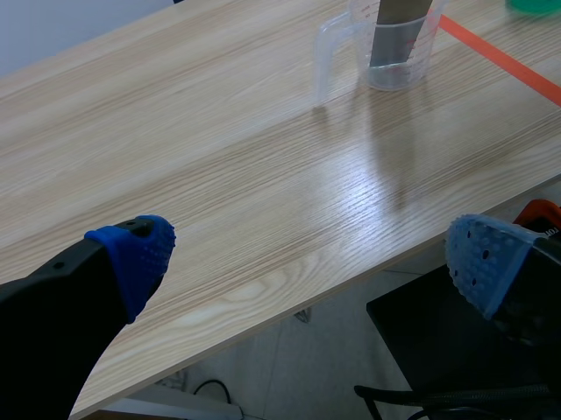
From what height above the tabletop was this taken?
~10.5in

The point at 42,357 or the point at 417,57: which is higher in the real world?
The point at 42,357

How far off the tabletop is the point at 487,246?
~6.9in

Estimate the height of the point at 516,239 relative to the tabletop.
~7.2in

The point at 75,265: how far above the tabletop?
~8.1in

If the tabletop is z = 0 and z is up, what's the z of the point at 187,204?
~0.0in

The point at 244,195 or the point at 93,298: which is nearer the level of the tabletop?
The point at 244,195

